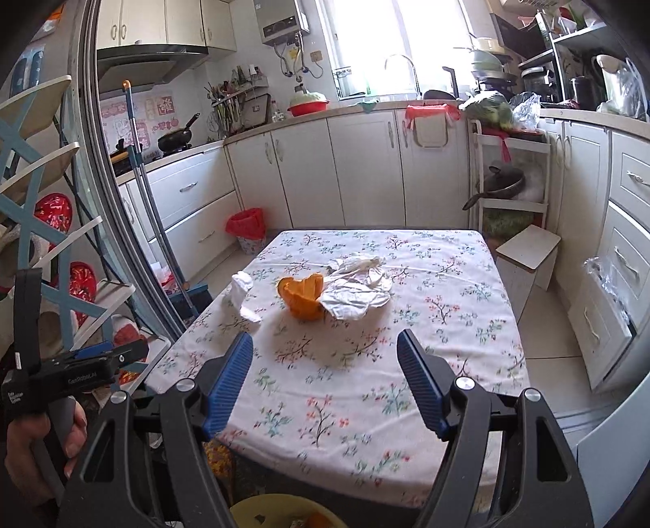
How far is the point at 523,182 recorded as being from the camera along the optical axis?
788 millimetres

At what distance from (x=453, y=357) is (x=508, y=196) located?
0.969m

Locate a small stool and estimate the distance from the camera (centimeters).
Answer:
(528, 252), 64.8 centimeters

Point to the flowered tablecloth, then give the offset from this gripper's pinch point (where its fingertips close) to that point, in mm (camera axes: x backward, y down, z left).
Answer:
[366, 366], offset (-143, 72, -47)

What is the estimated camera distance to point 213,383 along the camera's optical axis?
78mm

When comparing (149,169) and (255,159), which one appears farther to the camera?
(255,159)

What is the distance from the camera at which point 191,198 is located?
1283 mm

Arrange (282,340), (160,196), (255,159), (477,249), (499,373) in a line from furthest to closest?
(255,159) → (160,196) → (477,249) → (282,340) → (499,373)

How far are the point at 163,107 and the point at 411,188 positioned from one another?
1969 mm

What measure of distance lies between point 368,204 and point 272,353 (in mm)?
1224

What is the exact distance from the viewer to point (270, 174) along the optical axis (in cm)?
148.4

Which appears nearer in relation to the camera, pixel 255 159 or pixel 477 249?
pixel 477 249

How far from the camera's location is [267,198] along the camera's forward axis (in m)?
1.594

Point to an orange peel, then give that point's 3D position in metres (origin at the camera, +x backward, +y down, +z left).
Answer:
(304,297), at (-0.327, 0.032, 0.027)

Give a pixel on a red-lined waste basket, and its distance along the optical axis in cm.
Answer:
(247,228), 149.9 cm

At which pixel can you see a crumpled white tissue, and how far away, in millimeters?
(243,293), 342 millimeters

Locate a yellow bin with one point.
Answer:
(284, 512)

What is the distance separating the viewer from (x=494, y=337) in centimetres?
25.4

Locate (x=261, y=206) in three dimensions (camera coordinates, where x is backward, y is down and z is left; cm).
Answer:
(-164.4, -45.4, 43.7)

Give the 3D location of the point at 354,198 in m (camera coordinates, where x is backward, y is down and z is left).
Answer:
(-1.400, -0.426, -0.171)

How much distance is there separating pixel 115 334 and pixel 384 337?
0.578 meters

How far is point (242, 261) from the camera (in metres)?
1.546

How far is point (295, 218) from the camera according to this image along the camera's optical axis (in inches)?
63.68
